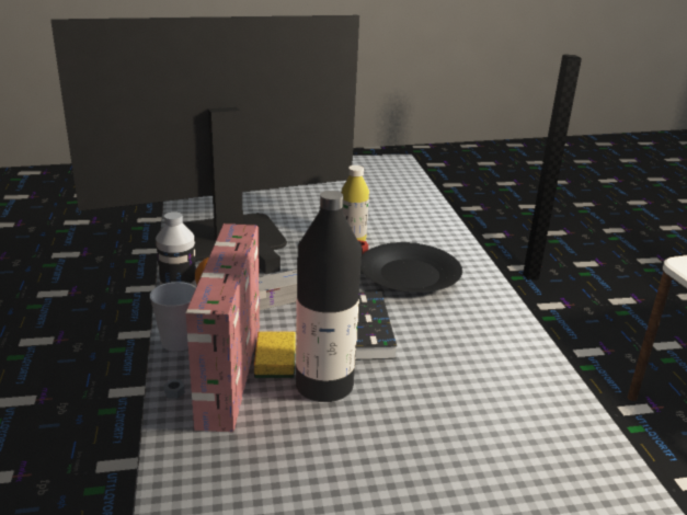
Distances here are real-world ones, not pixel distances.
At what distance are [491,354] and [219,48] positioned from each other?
0.736 m

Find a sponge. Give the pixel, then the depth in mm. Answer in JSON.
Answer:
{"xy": [275, 354], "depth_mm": 1102}

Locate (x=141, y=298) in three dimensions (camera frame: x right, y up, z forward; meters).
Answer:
(-0.691, -0.141, 2.470)

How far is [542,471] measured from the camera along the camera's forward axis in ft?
3.061

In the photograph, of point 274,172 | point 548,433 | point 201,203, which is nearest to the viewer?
point 548,433

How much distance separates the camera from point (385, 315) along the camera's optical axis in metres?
1.214

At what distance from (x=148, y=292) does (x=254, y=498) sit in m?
1.737

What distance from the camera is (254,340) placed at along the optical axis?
3.791 ft

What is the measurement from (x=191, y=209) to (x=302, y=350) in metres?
0.708

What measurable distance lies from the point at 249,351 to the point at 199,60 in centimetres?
56.0

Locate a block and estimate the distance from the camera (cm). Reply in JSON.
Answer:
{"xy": [268, 260], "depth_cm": 136.0}

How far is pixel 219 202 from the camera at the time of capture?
1425 mm

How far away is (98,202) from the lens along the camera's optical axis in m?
1.357

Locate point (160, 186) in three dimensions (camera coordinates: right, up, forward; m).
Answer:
(-0.354, 0.137, 1.391)

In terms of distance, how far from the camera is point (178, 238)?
1.255m

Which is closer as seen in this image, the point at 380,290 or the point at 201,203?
the point at 380,290

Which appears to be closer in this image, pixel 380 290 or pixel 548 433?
pixel 548 433

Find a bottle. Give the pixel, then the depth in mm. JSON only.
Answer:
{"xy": [327, 304], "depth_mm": 964}

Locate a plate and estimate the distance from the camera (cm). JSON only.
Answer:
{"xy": [411, 266], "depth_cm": 141.4}

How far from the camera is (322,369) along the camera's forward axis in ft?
3.333

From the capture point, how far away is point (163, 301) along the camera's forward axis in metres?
1.152
